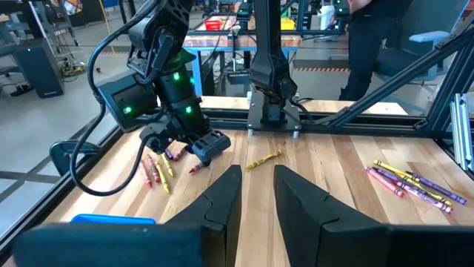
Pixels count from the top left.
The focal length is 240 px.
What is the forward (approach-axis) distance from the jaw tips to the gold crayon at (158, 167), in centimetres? 32.6 centimetres.
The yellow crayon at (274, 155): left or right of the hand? Right.
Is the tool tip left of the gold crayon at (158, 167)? Nope.
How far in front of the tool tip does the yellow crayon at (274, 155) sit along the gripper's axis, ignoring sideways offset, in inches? 14.2 inches.
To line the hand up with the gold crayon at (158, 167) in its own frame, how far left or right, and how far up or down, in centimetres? Left: 16.8 centimetres, down: 16.4 centimetres.
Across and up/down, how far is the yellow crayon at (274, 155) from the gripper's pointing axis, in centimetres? Right: 6.3 centimetres, down: 15.4 centimetres.
